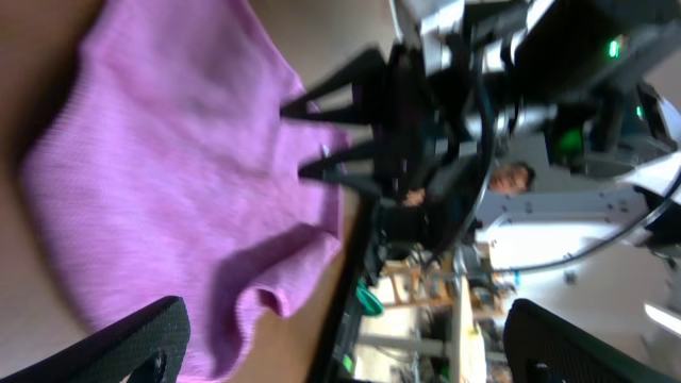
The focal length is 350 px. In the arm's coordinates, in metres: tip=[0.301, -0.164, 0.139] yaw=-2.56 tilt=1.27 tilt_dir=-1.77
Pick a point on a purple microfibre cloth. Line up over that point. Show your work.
Purple microfibre cloth: at (178, 212)
Going straight down, the gripper lands at: (29, 301)
Offset right in the picture ~ 0.071 m
Offset up in the picture ~ 0.057 m
Picture right, in the arm's axes = (cos(yaw), sin(yaw)) = (cos(-2.56), sin(-2.56)) = (-0.836, -0.549)
Picture up, in the arm's axes = (-sin(yaw), cos(yaw)) = (0.549, -0.836)
Move = offset right * picture right + offset up * picture up = 0.071 * (-0.836, -0.549) + 0.057 * (0.549, -0.836) = (-0.028, -0.087) m
Goal = tip + move = (0.301, -0.164) + (-0.028, -0.087) = (0.273, -0.251) m
Distance to move = sqrt((-0.028)**2 + (-0.087)**2) = 0.091 m
Lined up to begin with (within 0.02 m)? 0.091 >= 0.02, so no
